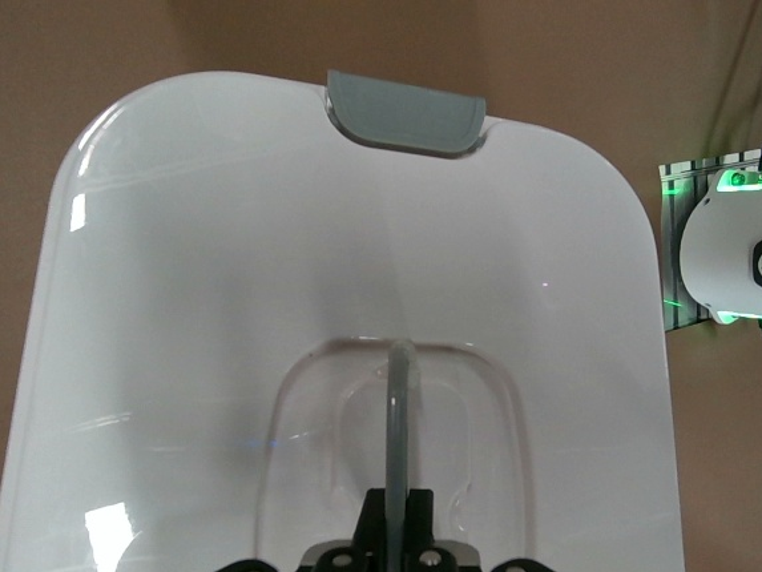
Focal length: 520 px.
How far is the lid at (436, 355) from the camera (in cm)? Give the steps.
Physical size ~ 23.8 cm
Endpoints: (23, 355), (665, 355)
Size in pixels = 665 - 23 = 642 px
Distance from the camera = focal length * physical size / size in pixels = 520 * 23.8 / 642 = 19.3 cm
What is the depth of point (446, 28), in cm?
45.3
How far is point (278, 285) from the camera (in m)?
0.199
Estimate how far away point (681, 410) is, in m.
0.655
